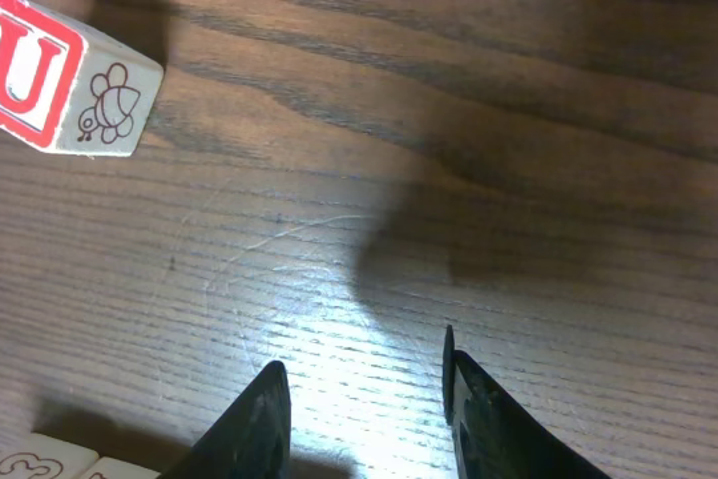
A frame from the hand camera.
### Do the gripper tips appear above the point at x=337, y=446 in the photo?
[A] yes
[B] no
[A]

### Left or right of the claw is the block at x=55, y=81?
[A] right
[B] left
[B]

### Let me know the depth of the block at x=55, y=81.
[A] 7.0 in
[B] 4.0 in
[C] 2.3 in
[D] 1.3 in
[B]

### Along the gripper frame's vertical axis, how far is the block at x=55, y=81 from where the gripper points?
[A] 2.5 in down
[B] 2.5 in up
[B]

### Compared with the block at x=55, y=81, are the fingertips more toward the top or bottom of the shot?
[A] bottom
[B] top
[A]

